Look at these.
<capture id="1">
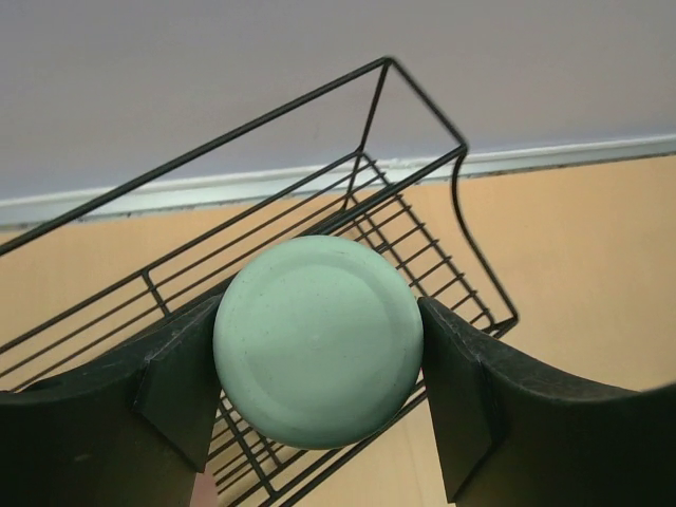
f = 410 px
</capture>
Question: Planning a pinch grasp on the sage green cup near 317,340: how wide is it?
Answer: approx. 6.0 centimetres

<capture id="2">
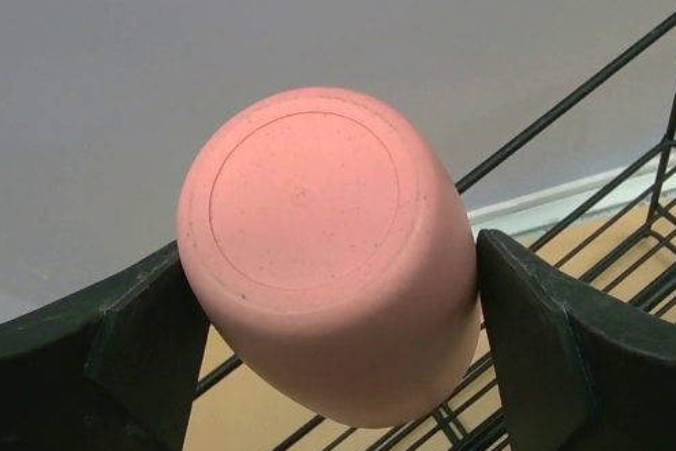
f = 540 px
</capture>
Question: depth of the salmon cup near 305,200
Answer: approx. 10.1 centimetres

